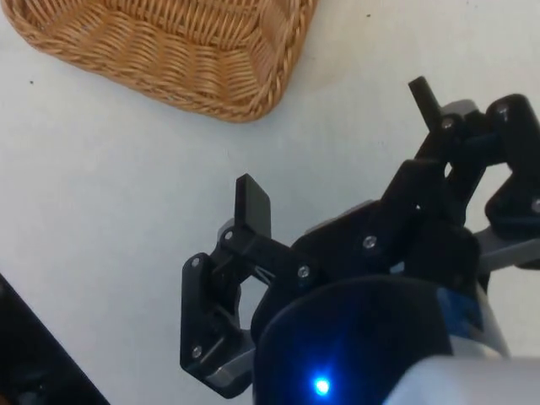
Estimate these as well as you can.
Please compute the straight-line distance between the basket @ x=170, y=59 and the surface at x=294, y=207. Looks like 17 cm.
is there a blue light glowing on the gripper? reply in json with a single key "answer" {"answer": "yes"}
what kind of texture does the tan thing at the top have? it has a woven, wicker-like texture.
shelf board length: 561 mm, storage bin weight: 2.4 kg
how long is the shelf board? 561 mm
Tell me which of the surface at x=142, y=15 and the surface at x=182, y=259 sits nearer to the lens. The surface at x=142, y=15 is closest.
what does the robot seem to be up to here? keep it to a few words moving its open gripper near a basket
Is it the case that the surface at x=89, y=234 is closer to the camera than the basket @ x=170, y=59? nope
